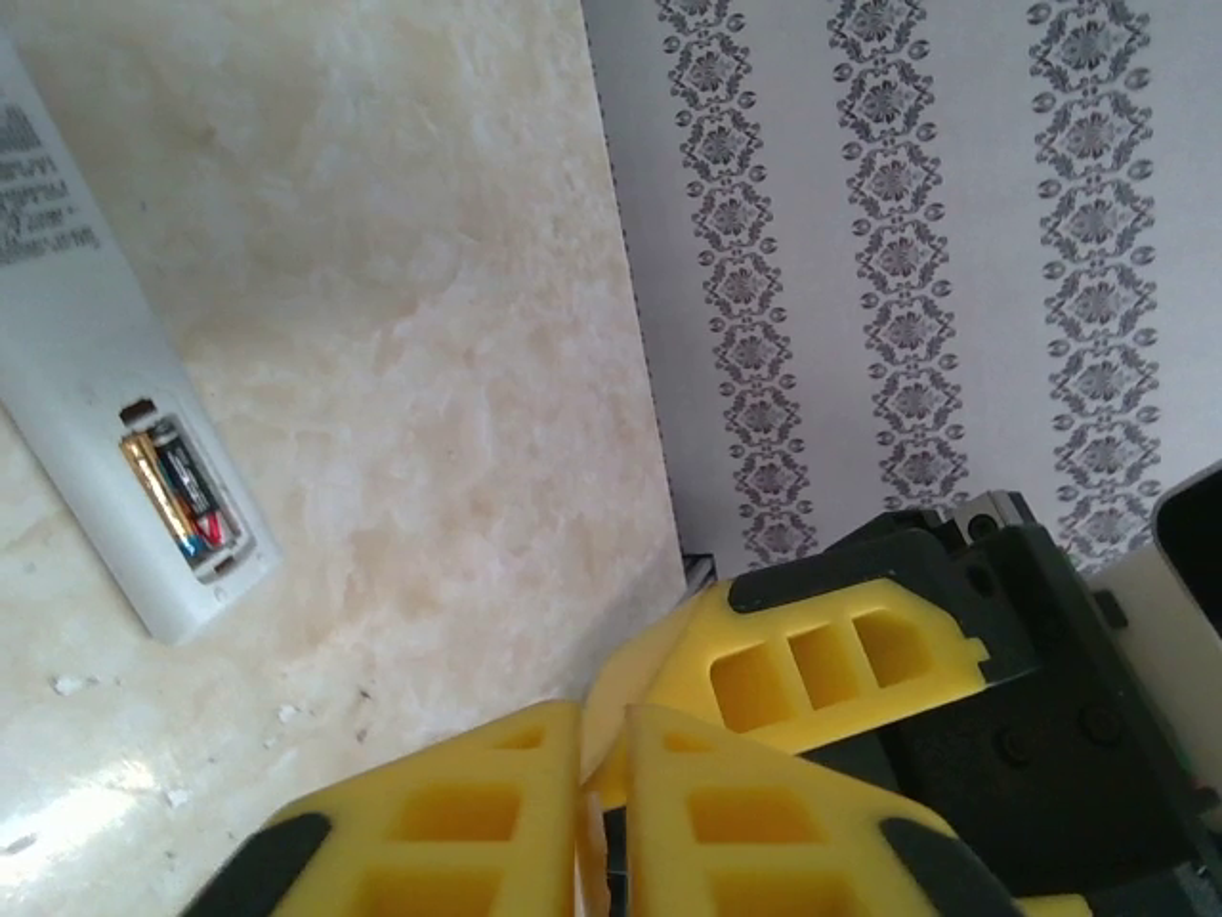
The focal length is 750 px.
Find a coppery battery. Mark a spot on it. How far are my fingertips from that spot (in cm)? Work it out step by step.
Where the fingertips would meet: at (604, 739), depth ≈ 9.4 cm
Coppery battery: at (138, 447), depth ≈ 22.4 cm
Forward = object depth - fingertip depth = 22.4 - 9.4 = 13.0 cm
Right of the fingertips ≈ -13.9 cm
Down from the fingertips ≈ -3.9 cm
Straight-line distance = √(forward² + right² + down²) = √(13.0² + (-13.9)² + (-3.9)²) = 19.4 cm
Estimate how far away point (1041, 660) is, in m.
0.120
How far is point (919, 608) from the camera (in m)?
0.114
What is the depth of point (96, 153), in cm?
23.8
